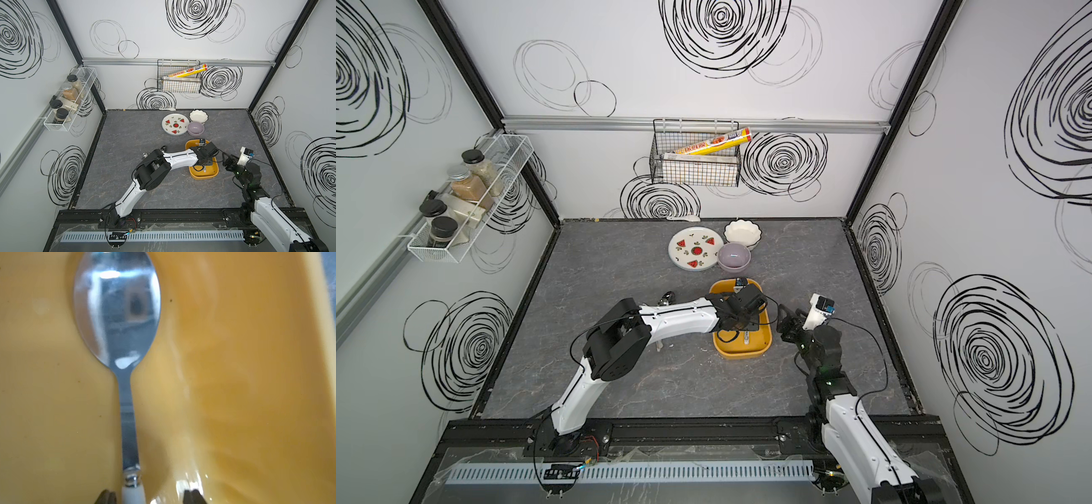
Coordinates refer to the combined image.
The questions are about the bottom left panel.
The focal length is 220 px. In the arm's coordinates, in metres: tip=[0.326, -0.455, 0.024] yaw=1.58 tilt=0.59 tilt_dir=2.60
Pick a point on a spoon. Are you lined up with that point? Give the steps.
Spoon: pixel (117, 301)
Spot straight below the gripper: (145, 494)
Offset right in the picture: about -0.012 m
Offset up in the picture: about 0.078 m
Picture right, in the arm's axes = (cos(yaw), sin(yaw)) = (cos(1.58), sin(1.58)) = (-0.009, 1.000)
Picture up, in the arm's axes = (-sin(yaw), cos(yaw)) = (-1.000, -0.009)
Move = offset right * picture right + offset up * picture up = -0.012 * (-0.009, 1.000) + 0.078 * (-1.000, -0.009) = (-0.078, -0.013) m
Goal = tip + move = (0.326, -0.455) + (-0.078, -0.013) = (0.248, -0.468) m
Distance to move = sqrt((-0.078)^2 + (-0.013)^2) = 0.079 m
Lined up (within 0.02 m)? 0.079 >= 0.02, so no
